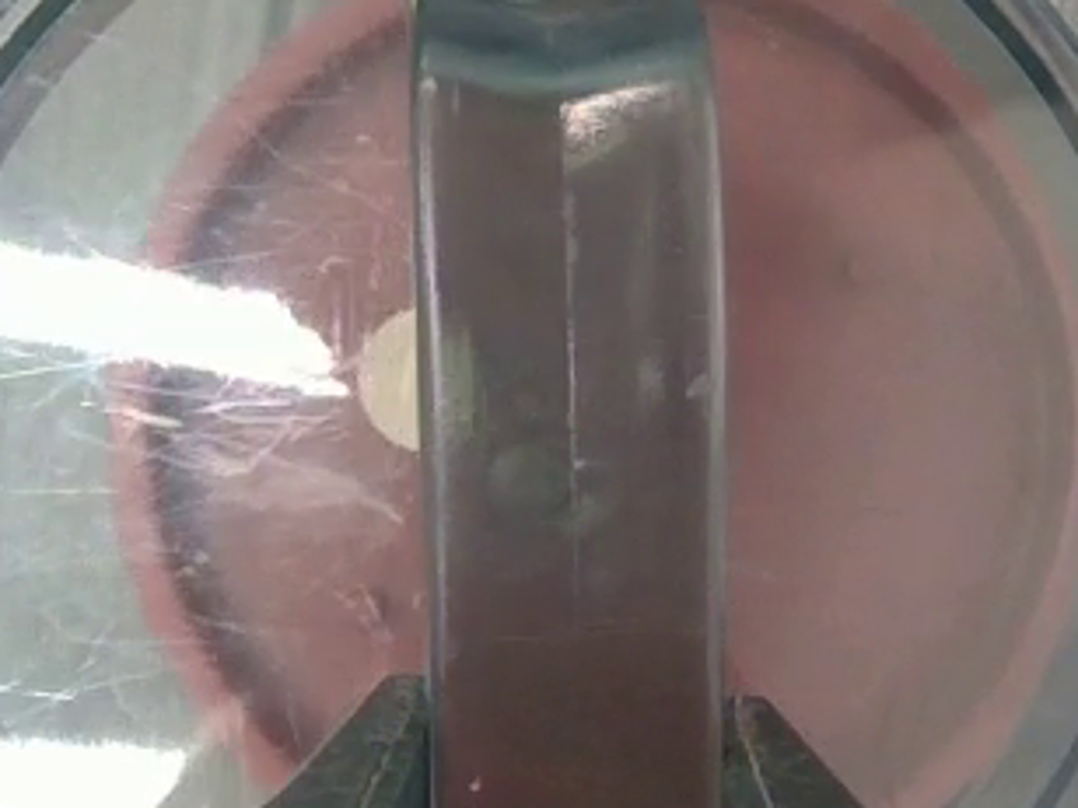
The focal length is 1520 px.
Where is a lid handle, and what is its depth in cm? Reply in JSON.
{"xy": [565, 85], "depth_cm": 11.4}
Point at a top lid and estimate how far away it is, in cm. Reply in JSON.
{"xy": [134, 404], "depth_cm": 15.3}
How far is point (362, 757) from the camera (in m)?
0.120
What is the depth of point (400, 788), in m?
0.114
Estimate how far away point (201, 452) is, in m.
0.155
